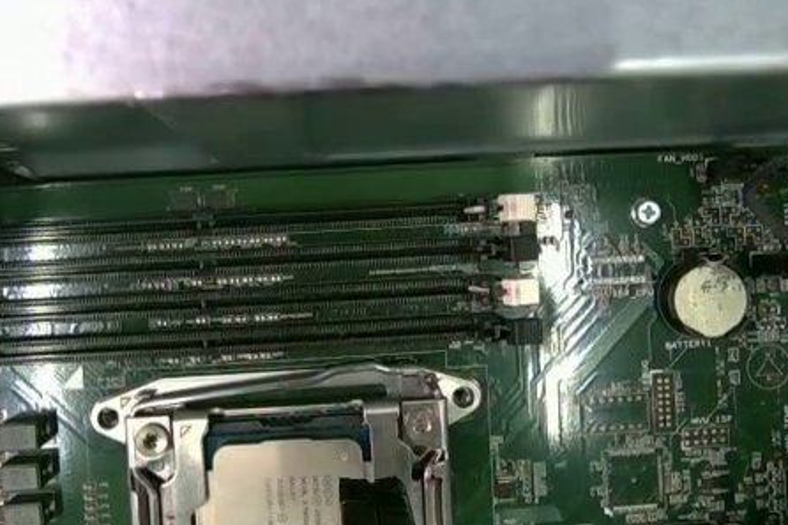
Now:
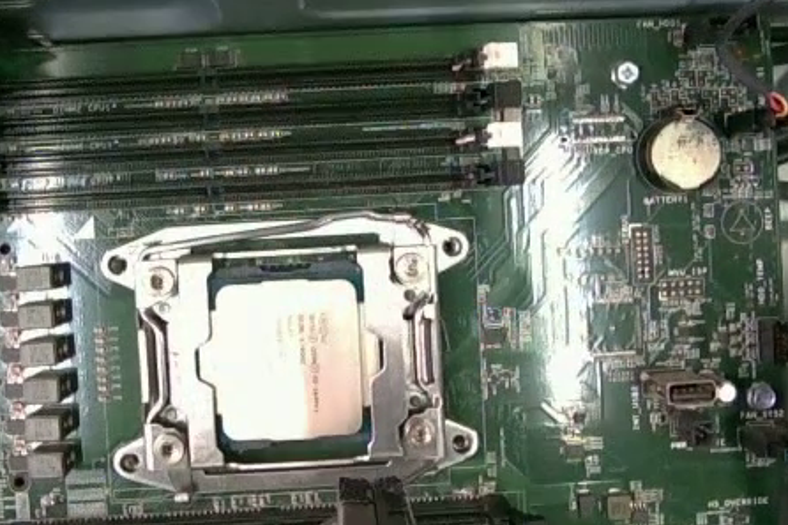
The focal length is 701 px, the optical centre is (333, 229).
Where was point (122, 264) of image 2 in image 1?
[113, 416]
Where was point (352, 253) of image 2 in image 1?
[358, 408]
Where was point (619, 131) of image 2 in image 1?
[639, 272]
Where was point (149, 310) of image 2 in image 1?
[142, 469]
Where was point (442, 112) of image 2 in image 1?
[453, 253]
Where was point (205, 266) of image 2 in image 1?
[202, 422]
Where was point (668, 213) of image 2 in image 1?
[691, 357]
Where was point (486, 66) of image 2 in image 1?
[501, 217]
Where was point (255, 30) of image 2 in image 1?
[254, 168]
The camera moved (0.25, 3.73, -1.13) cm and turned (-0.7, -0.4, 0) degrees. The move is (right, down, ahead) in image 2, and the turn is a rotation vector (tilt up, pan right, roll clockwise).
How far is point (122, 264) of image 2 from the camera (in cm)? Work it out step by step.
In image 1: (113, 416)
Lens distortion: small
With the camera's turn undone = (113, 416) rotated by (0.7, 0.4, 0) degrees = (119, 406)
Parallax in y = 406 − 264 = 142 px
Pixels from centre = 406 − 229 = 177 px
Depth = (focal length × move down − pixels from centre × move ahead) / parallax = (701 × 3.73 − 177 × (-1.13)) / 142 = (2614.73 − (-200.01)) / 142 = 2814.74 / 142 = 19.8 cm
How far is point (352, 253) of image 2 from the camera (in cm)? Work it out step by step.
In image 1: (358, 408)
Lens distortion: small
With the camera's turn undone = (358, 408) rotated by (0.7, 0.4, 0) degrees = (363, 399)
Parallax in y = 399 − 253 = 146 px
Pixels from centre = 399 − 229 = 170 px
Depth = (focal length × move down − pixels from centre × move ahead) / parallax = (701 × 3.73 − 170 × (-1.13)) / 146 = (2614.73 − (-192.1)) / 146 = 2806.83 / 146 = 19.2 cm
